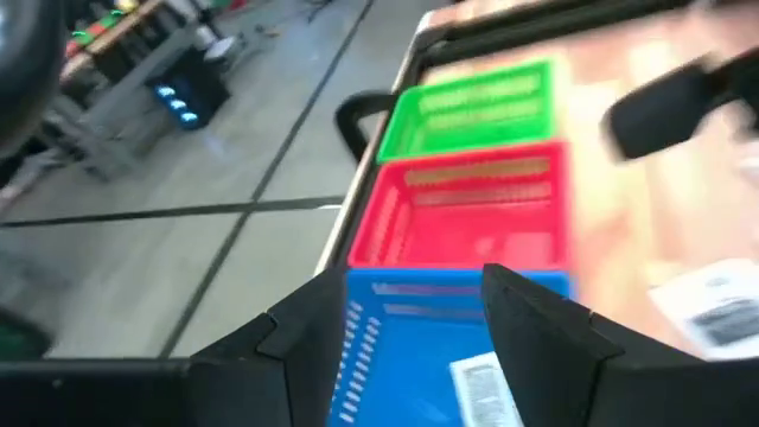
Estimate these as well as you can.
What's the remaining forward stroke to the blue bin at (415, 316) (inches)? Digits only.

6.1

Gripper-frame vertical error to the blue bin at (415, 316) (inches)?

4.6 down

